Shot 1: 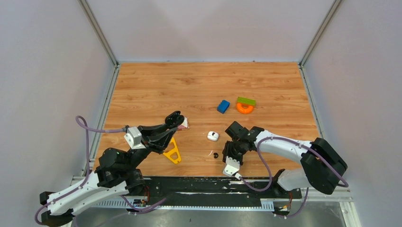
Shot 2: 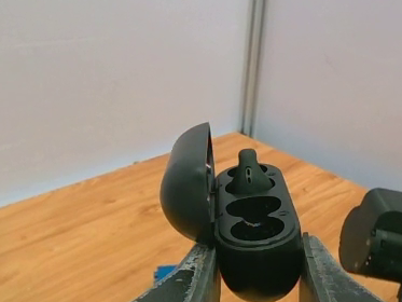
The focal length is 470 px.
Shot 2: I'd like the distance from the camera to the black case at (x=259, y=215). Around 13.8 centimeters
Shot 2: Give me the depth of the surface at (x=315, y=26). Around 93.9 centimeters
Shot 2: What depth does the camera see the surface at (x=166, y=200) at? Around 12.5 centimeters
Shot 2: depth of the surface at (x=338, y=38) Around 90.4 centimeters
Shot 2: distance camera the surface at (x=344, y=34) Around 89.2 centimeters
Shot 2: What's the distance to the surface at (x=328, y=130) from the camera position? Around 97.0 centimeters
